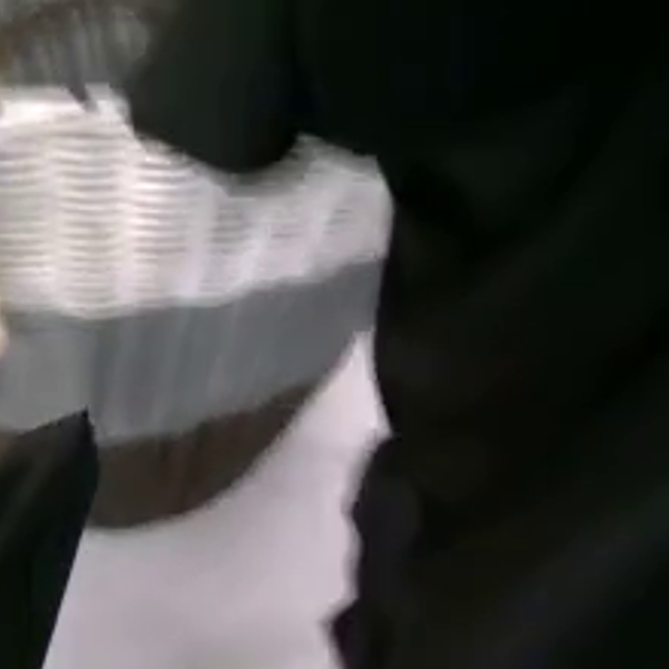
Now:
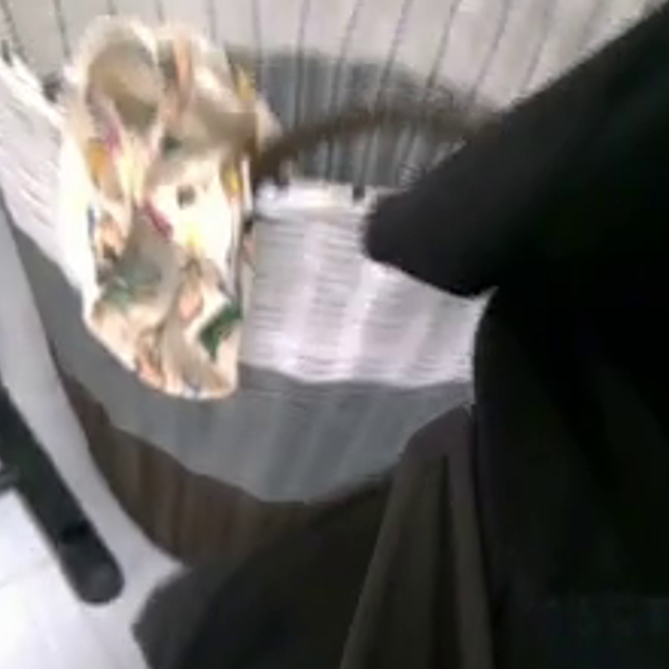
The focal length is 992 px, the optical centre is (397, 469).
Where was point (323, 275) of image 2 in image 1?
[71, 196]
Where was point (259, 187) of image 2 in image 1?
out of view
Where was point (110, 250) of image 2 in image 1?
out of view
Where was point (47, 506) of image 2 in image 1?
out of view
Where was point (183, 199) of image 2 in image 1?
out of view
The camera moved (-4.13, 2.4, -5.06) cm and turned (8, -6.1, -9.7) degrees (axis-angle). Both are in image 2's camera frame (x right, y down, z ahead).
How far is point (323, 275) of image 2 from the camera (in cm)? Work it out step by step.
In image 1: (71, 196)
Lens distortion: small
With the camera's turn undone = (71, 196) rotated by (-8, 6.1, 9.7) degrees = (228, 306)
Parallax in x = 228 − 323 = -95 px
Pixels from centre = 228 − 397 = -169 px
Depth = (focal length × move right − pixels from centre × move ahead) / parallax = (992 × (-4.13) − (-169) × (-5.06)) / (-95) = (-4096.96 − 855.14) / (-95) = -4952.1 / (-95) = 52.1 cm
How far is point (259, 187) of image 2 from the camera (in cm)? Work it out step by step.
In image 1: out of view, so can't triangulate
Depth by eye ≈ 47.2 cm
